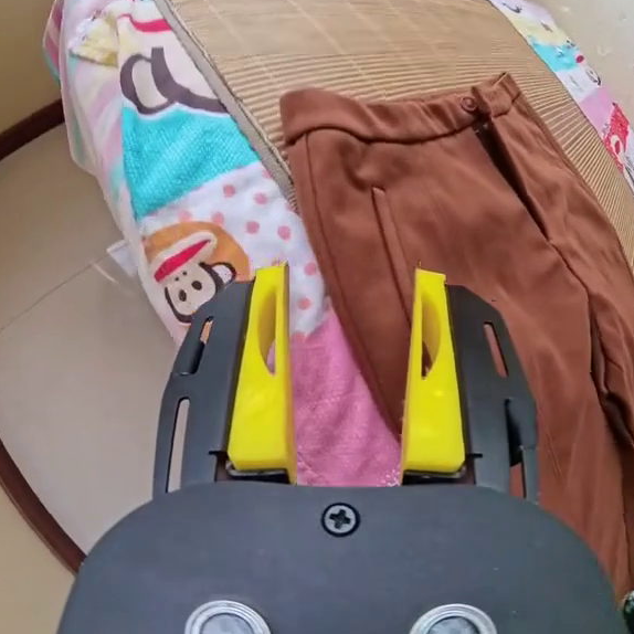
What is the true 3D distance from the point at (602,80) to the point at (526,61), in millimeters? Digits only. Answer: 1020
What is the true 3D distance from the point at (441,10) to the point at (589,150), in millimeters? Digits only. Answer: 473
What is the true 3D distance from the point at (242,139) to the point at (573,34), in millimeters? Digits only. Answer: 1796
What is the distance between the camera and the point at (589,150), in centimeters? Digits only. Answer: 47.7
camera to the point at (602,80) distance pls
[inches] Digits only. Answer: 30.3
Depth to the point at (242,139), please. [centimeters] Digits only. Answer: 19.2
